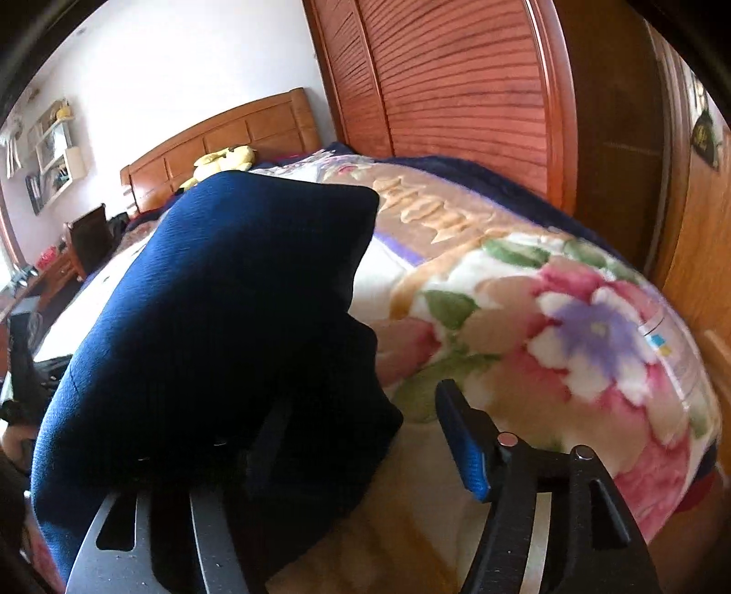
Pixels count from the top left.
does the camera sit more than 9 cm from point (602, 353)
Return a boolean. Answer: True
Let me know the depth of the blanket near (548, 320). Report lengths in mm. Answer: About 155 mm
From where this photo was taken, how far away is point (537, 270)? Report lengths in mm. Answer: About 196 mm
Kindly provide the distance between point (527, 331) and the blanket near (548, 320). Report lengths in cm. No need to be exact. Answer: About 2 cm
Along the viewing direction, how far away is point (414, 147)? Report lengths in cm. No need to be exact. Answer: About 65 cm
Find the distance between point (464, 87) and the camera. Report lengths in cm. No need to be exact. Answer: About 36 cm
